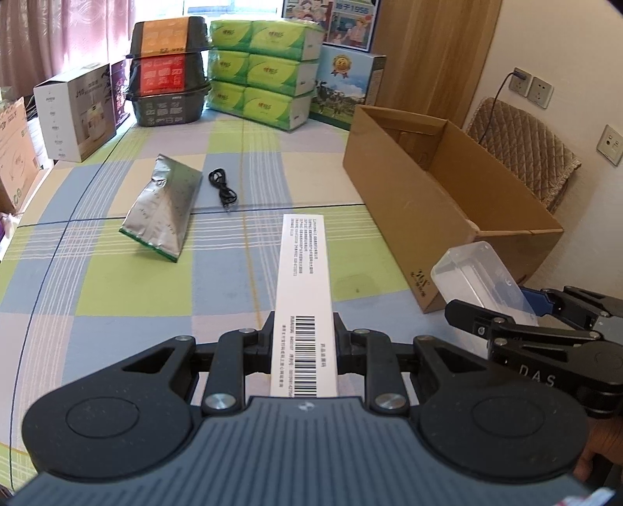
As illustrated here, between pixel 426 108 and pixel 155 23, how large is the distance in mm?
865

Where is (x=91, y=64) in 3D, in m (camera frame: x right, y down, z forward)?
(-0.459, -0.392, 0.395)

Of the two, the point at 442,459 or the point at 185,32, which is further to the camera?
the point at 185,32

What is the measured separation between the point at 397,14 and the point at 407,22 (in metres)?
0.043

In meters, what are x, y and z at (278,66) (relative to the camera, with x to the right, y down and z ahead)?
(-0.059, -0.385, 0.532)

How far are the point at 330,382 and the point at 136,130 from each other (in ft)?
2.311

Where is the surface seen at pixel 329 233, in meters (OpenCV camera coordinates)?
(0.033, -0.019, 0.408)

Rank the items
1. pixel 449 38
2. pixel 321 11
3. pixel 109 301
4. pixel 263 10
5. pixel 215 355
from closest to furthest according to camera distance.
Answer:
pixel 215 355 → pixel 109 301 → pixel 321 11 → pixel 449 38 → pixel 263 10

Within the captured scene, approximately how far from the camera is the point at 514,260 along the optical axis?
0.291 meters

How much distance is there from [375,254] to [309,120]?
18.39 inches

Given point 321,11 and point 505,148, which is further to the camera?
point 505,148

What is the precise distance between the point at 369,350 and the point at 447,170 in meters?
0.555

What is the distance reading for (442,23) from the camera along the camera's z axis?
0.631 meters

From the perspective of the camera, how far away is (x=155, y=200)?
1.085 ft

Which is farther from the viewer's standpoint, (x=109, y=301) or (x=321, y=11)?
(x=321, y=11)

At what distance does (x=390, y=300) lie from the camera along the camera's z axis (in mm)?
336

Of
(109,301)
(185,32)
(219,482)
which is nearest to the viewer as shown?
(219,482)

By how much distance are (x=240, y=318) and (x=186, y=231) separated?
156mm

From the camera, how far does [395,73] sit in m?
0.745

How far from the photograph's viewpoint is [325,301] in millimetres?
121

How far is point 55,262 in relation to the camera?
0.944 ft

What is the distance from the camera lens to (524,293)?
17.5 cm

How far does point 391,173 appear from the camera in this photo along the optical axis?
1.218ft
